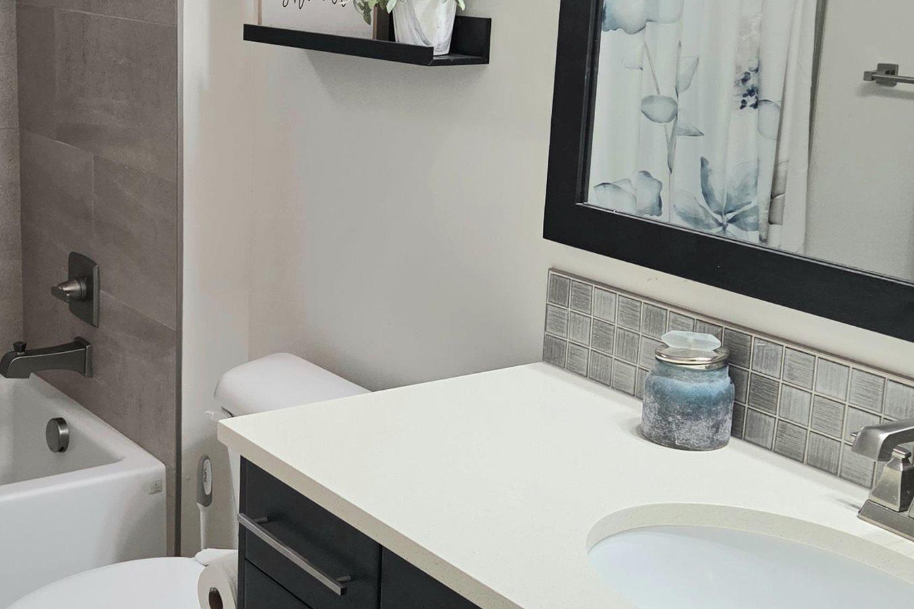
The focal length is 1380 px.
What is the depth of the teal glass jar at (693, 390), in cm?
173.7
